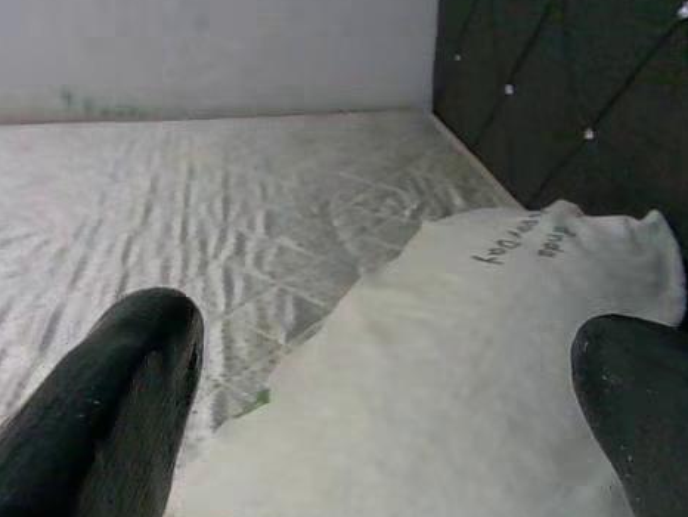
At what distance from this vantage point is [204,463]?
0.430 m

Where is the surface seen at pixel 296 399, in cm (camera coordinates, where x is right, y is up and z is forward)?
(-3.7, -10.7, 44.8)

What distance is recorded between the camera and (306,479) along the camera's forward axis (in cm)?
38.2

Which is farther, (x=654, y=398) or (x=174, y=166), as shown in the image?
(x=174, y=166)

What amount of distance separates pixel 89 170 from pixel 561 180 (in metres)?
0.846

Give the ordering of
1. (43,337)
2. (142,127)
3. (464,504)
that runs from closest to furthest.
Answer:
(464,504), (43,337), (142,127)

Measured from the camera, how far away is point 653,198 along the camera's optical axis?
696 millimetres

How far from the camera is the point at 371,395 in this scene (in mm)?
424

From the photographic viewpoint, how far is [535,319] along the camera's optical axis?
48.1 centimetres

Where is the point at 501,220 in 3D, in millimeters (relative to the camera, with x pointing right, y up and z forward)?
(172, 41, 654)

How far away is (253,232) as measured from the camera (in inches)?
37.34

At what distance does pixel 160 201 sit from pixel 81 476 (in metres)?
1.023

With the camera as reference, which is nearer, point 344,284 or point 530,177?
point 344,284

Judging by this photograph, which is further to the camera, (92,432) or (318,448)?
(318,448)

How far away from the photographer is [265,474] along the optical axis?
39.7 cm

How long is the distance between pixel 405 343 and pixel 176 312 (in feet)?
1.259

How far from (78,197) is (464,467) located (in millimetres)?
900

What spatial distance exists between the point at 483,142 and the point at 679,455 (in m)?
1.148

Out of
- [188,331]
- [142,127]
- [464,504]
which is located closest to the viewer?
[188,331]

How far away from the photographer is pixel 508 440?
380 mm

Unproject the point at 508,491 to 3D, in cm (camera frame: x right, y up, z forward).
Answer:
(10.0, -14.1, 35.1)

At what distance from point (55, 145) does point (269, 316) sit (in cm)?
77.0

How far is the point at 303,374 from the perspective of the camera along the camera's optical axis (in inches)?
18.74
